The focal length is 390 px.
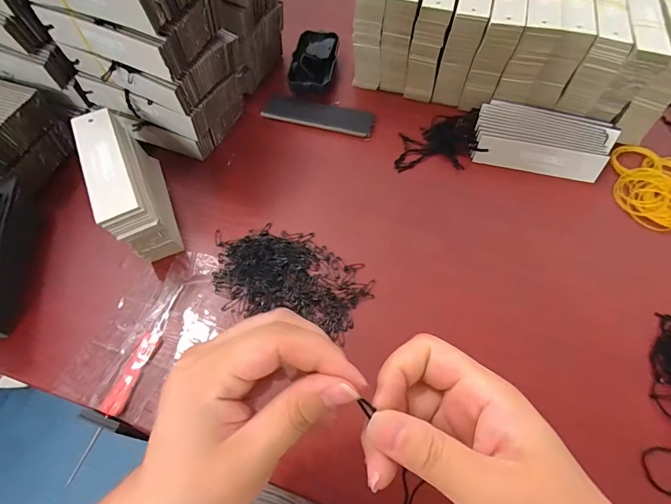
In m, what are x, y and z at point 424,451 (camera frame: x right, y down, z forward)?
(0.036, 0.080, 0.159)

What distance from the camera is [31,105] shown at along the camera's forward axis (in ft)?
1.216

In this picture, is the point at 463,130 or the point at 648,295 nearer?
the point at 648,295

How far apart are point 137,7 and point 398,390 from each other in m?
0.300

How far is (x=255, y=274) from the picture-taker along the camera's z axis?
0.349 meters

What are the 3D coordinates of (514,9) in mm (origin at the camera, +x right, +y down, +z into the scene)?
(177, -240, 390)

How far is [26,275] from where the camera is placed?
13.36 inches

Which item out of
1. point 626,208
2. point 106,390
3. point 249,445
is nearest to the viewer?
point 249,445

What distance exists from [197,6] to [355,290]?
0.884 feet

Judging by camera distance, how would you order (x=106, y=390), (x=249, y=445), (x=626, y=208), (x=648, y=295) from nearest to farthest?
(x=249, y=445) < (x=106, y=390) < (x=648, y=295) < (x=626, y=208)

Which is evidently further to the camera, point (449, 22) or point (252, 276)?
point (449, 22)

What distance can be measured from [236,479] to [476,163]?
0.380m

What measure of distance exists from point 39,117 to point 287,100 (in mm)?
250

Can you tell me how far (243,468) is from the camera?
16.0cm

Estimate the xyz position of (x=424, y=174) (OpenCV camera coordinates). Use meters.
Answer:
(0.095, -0.083, 0.422)

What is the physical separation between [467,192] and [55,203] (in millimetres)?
422

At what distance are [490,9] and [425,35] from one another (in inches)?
2.58

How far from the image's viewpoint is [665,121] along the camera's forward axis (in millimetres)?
473

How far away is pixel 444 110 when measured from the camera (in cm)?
46.6

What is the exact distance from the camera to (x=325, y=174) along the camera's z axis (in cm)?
41.7

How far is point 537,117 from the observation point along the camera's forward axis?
43.1cm

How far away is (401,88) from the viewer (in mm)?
483

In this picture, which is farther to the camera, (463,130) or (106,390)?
(463,130)
